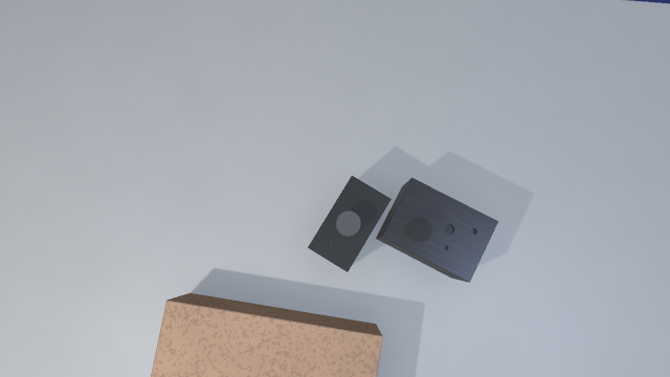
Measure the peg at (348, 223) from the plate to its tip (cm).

2

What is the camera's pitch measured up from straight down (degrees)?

8

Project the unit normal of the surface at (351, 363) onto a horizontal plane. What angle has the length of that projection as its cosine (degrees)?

90

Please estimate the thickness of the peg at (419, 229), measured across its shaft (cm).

2

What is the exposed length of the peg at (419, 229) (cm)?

2

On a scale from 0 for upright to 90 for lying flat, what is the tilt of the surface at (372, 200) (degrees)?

90

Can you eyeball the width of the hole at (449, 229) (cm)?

1

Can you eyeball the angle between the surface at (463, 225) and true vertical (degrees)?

90

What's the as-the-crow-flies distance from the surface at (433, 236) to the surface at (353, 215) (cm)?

8

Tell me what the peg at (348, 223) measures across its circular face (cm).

2

